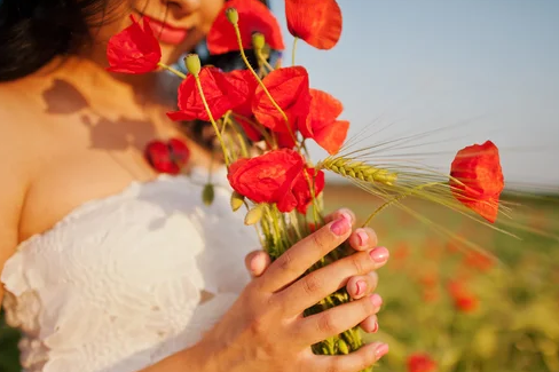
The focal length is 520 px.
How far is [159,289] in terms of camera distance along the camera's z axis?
1.07 metres

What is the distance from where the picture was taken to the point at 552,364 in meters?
2.42

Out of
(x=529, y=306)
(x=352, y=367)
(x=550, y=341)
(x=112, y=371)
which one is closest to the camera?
(x=352, y=367)

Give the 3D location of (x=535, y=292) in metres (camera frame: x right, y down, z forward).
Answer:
(1.91, 0.79, 3.77)

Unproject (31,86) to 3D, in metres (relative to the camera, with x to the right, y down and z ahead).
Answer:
(-0.57, -0.23, 1.23)

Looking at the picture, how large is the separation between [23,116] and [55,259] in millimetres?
321

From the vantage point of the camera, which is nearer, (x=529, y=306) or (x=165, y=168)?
(x=165, y=168)

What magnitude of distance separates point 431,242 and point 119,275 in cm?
477

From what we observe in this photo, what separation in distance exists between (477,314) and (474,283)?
77 centimetres

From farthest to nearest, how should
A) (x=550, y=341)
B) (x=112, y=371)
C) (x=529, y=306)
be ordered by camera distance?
1. (x=529, y=306)
2. (x=550, y=341)
3. (x=112, y=371)

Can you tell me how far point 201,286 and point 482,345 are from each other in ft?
6.36

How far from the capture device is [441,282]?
182 inches

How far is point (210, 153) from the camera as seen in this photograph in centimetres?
151

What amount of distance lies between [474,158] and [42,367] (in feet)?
3.26

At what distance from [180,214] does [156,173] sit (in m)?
0.18

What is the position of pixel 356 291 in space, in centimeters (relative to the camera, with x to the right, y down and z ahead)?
(12, 16, 78)

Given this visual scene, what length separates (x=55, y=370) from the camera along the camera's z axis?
1.10 m

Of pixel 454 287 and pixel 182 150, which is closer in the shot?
pixel 182 150

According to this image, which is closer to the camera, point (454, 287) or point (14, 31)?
point (14, 31)

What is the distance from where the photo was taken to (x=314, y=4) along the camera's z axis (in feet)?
2.55

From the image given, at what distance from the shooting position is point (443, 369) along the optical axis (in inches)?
96.5

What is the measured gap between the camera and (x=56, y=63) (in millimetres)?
1336

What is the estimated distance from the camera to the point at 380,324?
3240 millimetres
